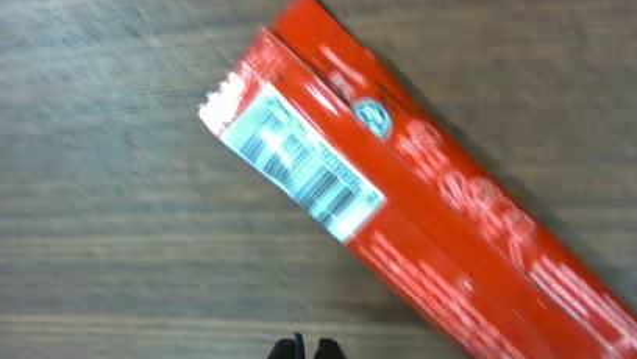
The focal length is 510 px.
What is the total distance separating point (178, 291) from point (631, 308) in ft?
0.310

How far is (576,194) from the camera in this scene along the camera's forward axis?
0.322 feet

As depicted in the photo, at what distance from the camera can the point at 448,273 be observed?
0.316 ft

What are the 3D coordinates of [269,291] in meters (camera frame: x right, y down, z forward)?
(-0.011, 0.025, 0.113)

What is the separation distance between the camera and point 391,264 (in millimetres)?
98

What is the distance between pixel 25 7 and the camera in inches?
4.43

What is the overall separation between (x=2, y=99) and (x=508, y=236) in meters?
0.116

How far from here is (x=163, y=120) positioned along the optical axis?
0.364 feet

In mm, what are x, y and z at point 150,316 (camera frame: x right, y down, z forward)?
(-40, 33, 120)

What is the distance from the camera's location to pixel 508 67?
3.80 inches

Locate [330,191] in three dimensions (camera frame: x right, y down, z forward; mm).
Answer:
(2, 2, 98)

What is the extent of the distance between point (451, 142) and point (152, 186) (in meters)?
0.066

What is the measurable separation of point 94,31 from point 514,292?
0.103 m

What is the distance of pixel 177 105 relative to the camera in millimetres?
110

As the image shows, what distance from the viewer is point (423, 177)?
0.095 meters

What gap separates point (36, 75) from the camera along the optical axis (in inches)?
4.52

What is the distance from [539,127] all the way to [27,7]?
0.113 metres
